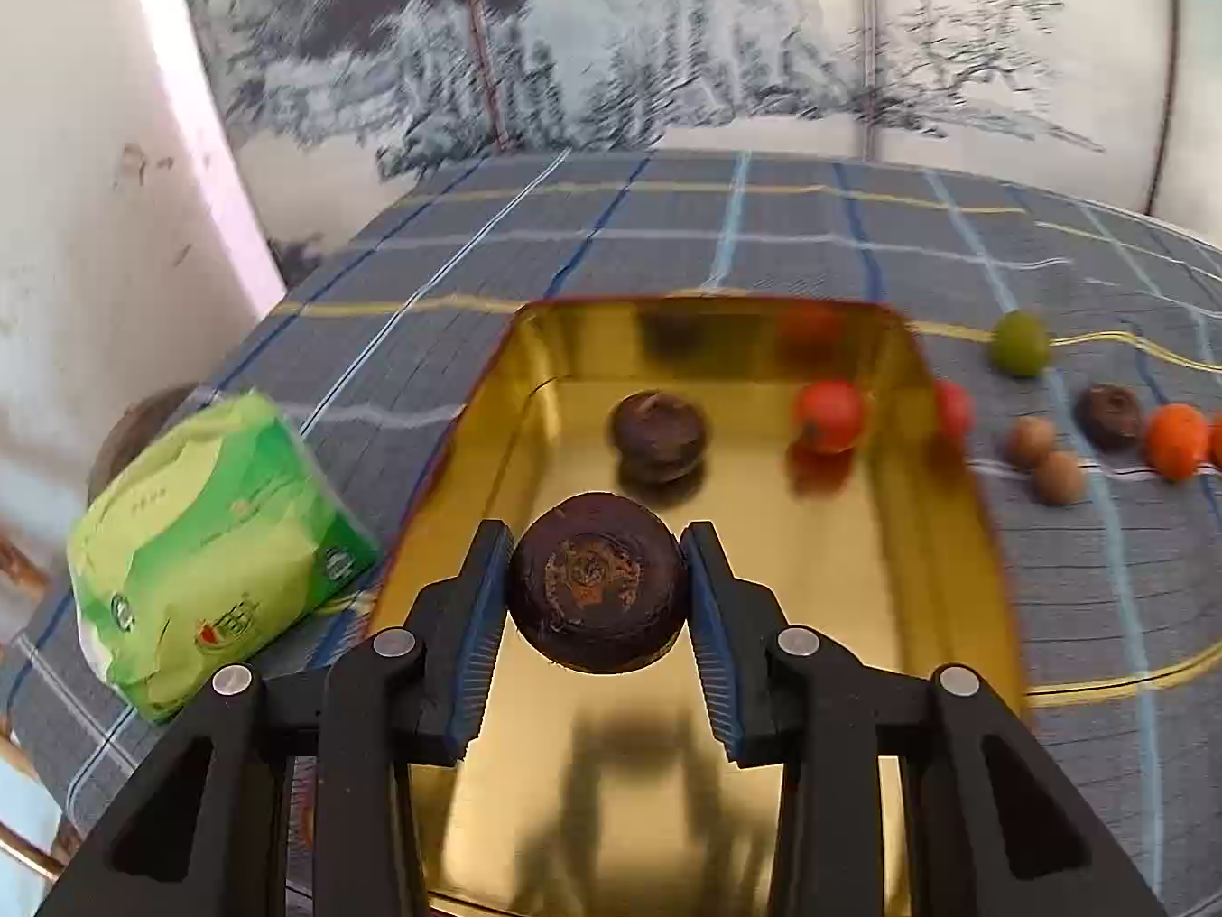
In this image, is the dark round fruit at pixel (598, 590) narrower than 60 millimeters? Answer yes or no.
yes
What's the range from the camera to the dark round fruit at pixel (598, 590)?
98 millimeters
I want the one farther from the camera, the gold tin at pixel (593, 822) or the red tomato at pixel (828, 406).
the red tomato
